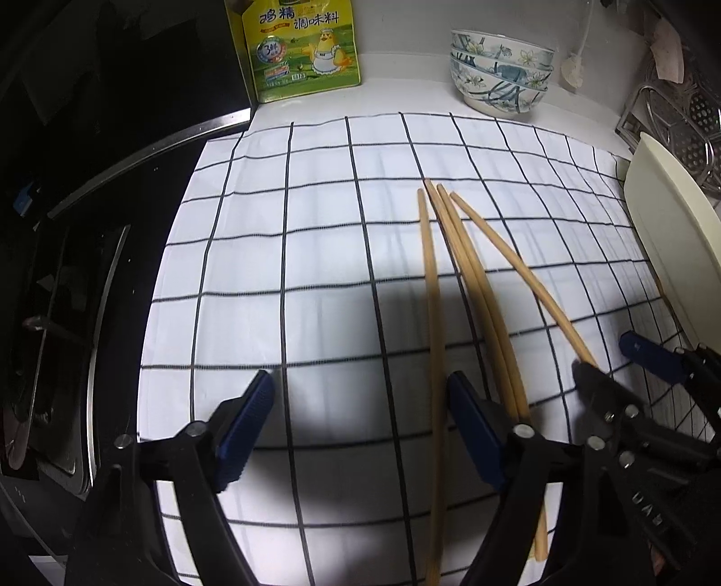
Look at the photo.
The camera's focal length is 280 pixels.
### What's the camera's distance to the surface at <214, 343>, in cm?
12.5 centimeters

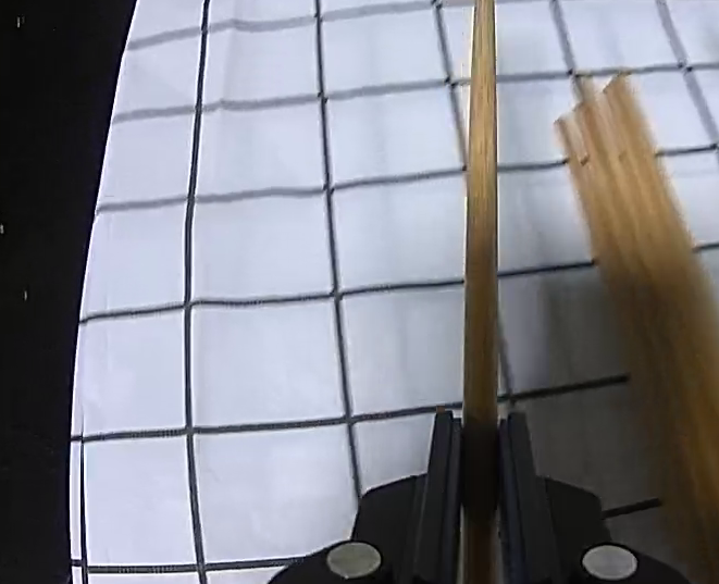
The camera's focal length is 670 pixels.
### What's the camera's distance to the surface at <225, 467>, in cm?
18.9 centimeters

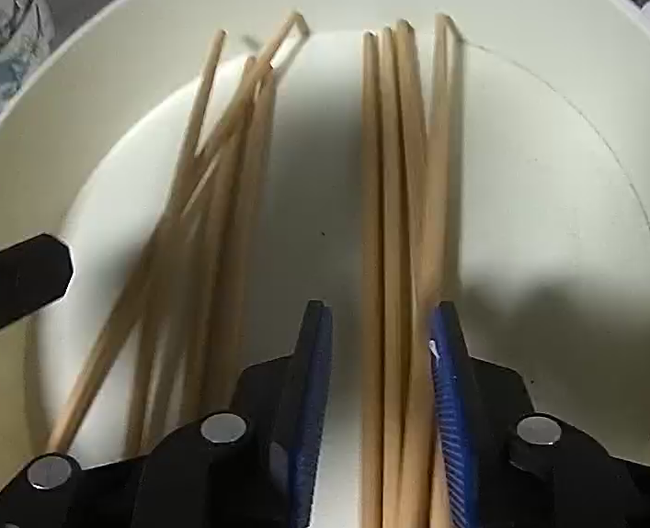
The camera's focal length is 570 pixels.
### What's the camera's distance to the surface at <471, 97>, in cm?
20.8 centimeters

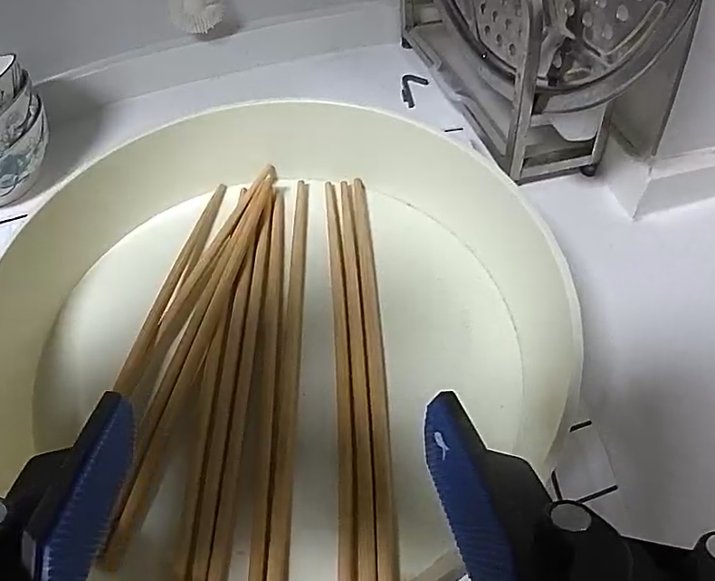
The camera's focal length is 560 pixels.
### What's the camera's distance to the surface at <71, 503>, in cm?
7.6 centimeters

